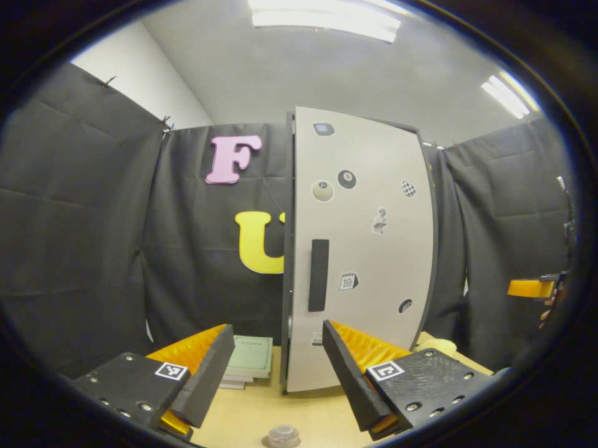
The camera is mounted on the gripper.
the spot at <239, 367> depth: 19 inches.
the spot at <185, 224> z-depth: 35 inches.
nearest pick (the spot at <144, 172>, the spot at <228, 137>): The spot at <144, 172>.
depth at the spot at <236, 320>: 33 inches.
the spot at <142, 244> z-depth: 32 inches.
